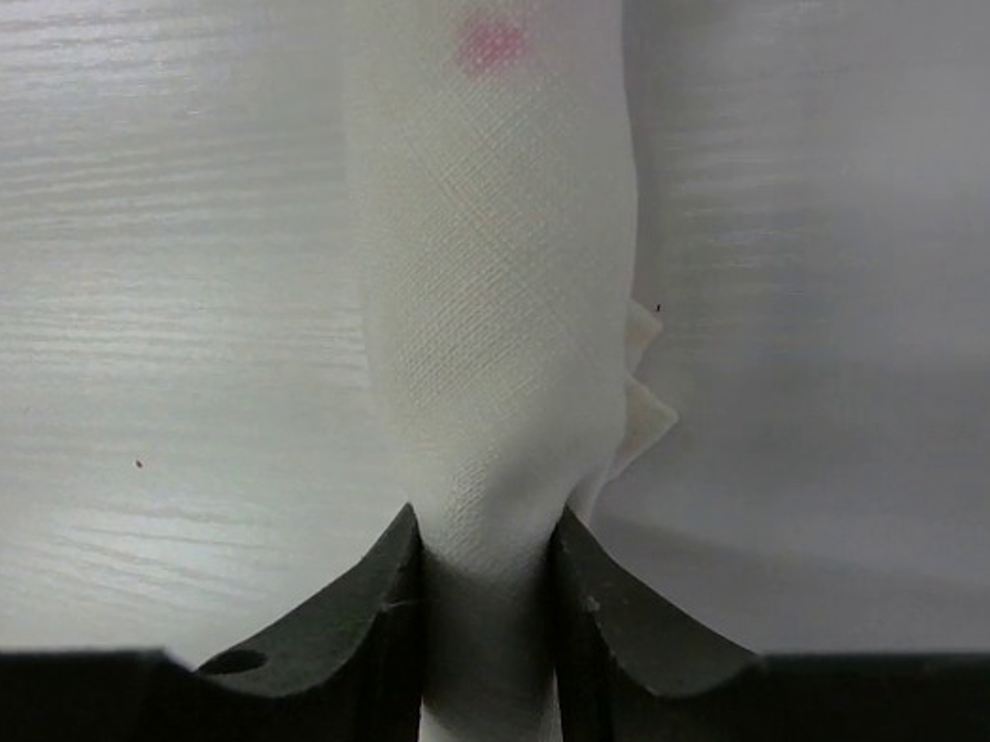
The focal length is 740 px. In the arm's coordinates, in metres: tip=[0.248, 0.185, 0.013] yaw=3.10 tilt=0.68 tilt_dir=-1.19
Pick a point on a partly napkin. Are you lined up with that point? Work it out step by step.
Partly napkin: at (486, 101)
Going straight down, the gripper lands at: (487, 527)
Gap right in the image ≈ 0.008 m
Gap up in the image ≈ 0.076 m
Image right, in the arm's axes = (cos(yaw), sin(yaw)) = (cos(3.10), sin(3.10)) = (-0.999, 0.042)
Image up, in the arm's axes = (-sin(yaw), cos(yaw)) = (-0.042, -0.999)
Move = gap right × image right + gap up × image up = 0.008 × (-0.999, 0.042) + 0.076 × (-0.042, -0.999) = (-0.011, -0.076) m
Target = tip + move = (0.248, 0.185) + (-0.011, -0.076) = (0.237, 0.109) m
Distance to move = √((-0.011)² + (-0.076)²) = 0.077 m
Lined up (within 0.02 m)? 0.077 ≥ 0.02, so no
